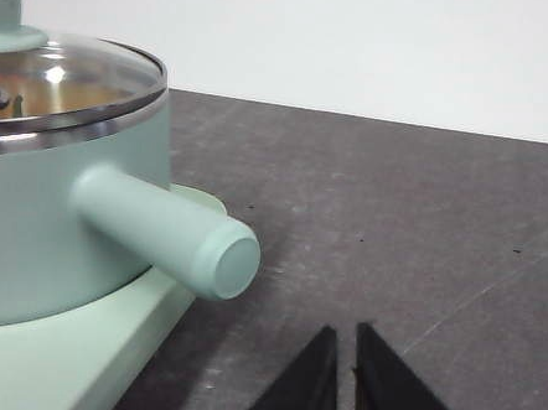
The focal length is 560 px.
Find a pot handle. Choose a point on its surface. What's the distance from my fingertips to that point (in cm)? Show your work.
Where the fingertips would meet: at (349, 344), depth ≈ 12.3 cm
Pot handle: at (192, 242), depth ≈ 20.1 cm
Ahead = object depth - fingertip depth = 20.1 - 12.3 = 7.8 cm
Right of the fingertips ≈ -5.6 cm
Down from the fingertips ≈ -1.8 cm
Straight-line distance = √(ahead² + right² + down²) = √(7.8² + (-5.6)² + (-1.8)²) = 9.8 cm
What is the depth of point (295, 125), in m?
0.688
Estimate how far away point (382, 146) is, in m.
0.650
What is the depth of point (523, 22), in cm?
66.1
